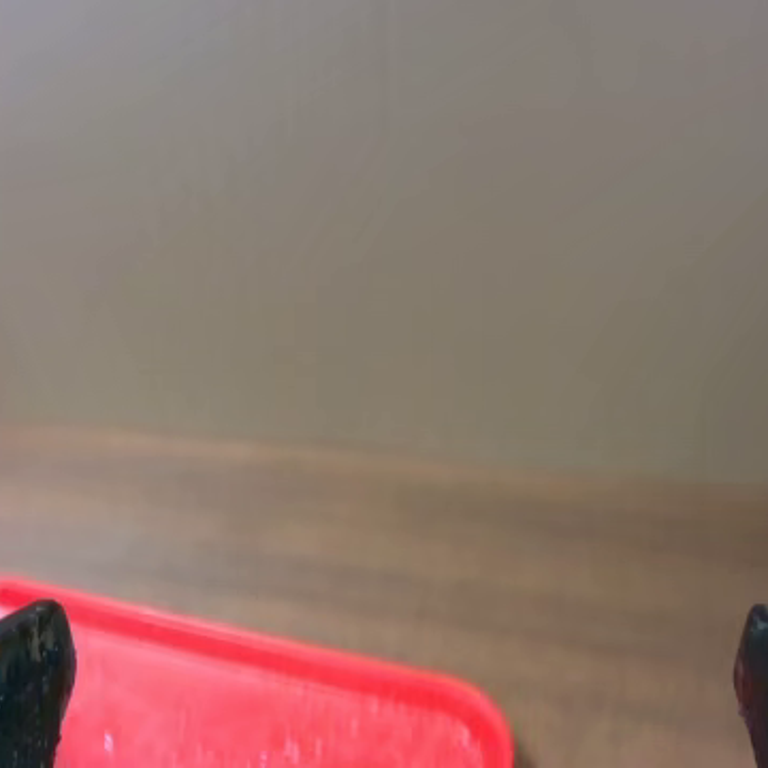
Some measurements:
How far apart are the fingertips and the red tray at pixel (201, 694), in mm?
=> 347 millimetres
